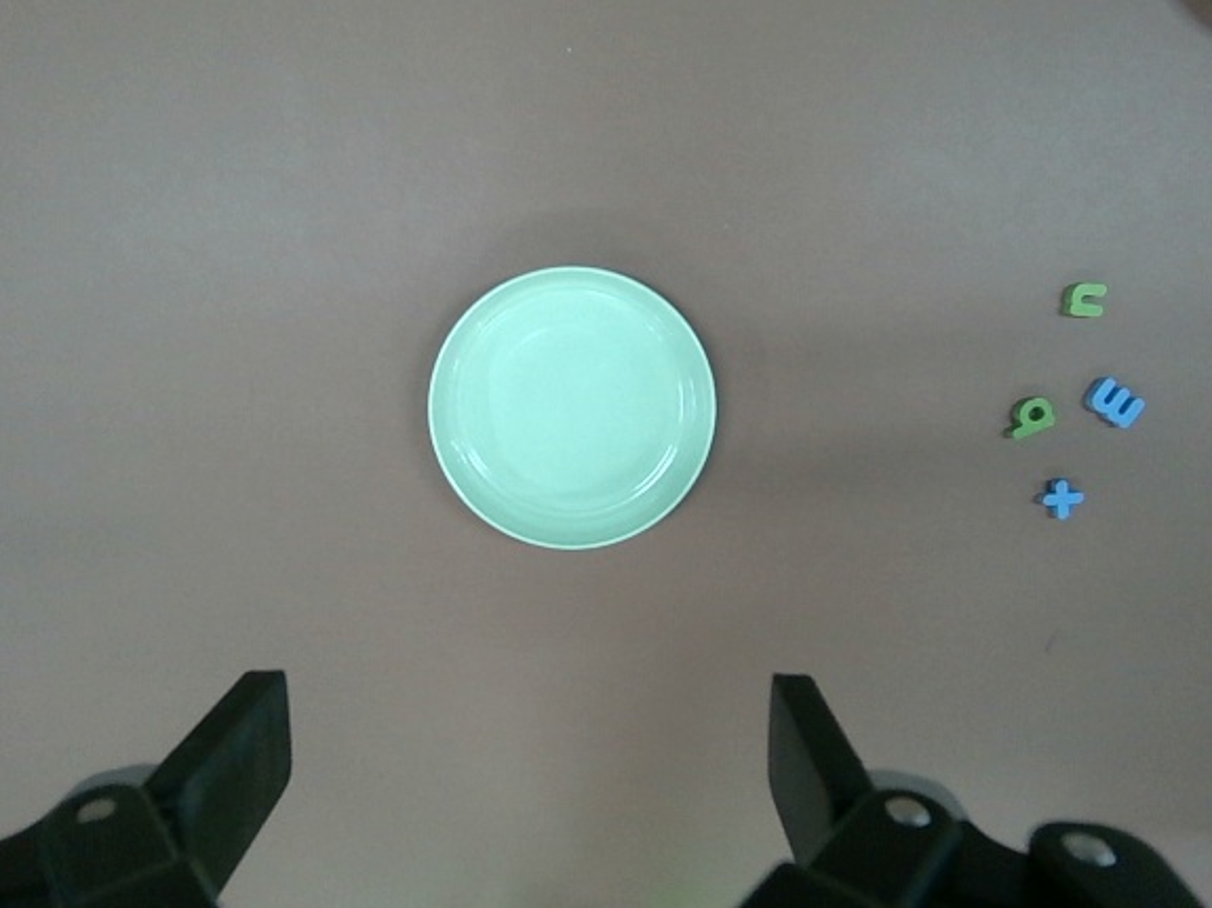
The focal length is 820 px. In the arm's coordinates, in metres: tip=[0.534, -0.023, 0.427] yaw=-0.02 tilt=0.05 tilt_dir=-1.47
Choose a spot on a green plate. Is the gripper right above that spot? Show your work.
Green plate: at (570, 392)
Where the gripper would land: (562, 415)
Error right in the image ≈ 0.006 m
Error up in the image ≈ 0.016 m
Image right, in the arm's axes = (cos(yaw), sin(yaw)) = (cos(-0.02), sin(-0.02)) = (1.000, -0.020)
Image up, in the arm's axes = (-sin(yaw), cos(yaw)) = (0.020, 1.000)
Move = error right × image right + error up × image up = 0.006 × (1.000, -0.020) + 0.016 × (0.020, 1.000) = (0.006, 0.016) m
Goal = tip + move = (0.534, -0.023) + (0.006, 0.016) = (0.540, -0.007) m
Distance to move = √(0.006² + 0.016²) = 0.017 m
Lined up (within 0.02 m)? 0.017 < 0.02, so yes
